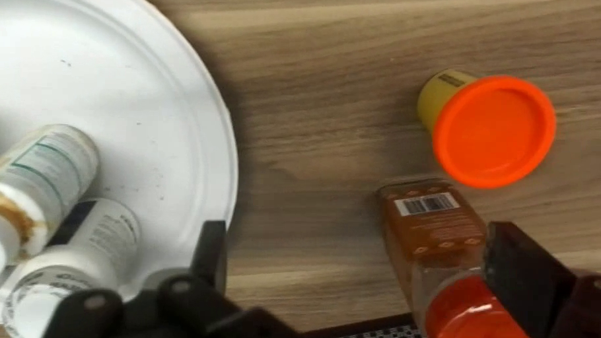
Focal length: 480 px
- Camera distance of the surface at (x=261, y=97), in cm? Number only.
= 26.1
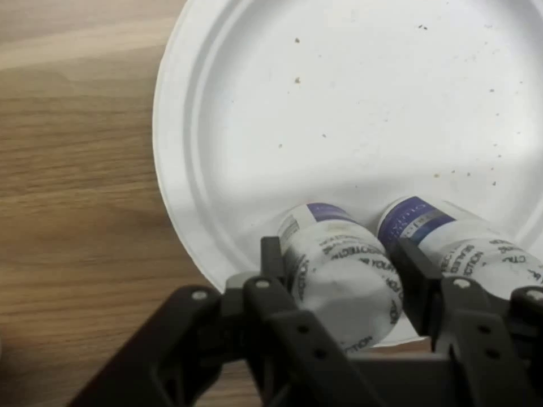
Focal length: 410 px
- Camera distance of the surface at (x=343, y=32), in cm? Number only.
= 20.1
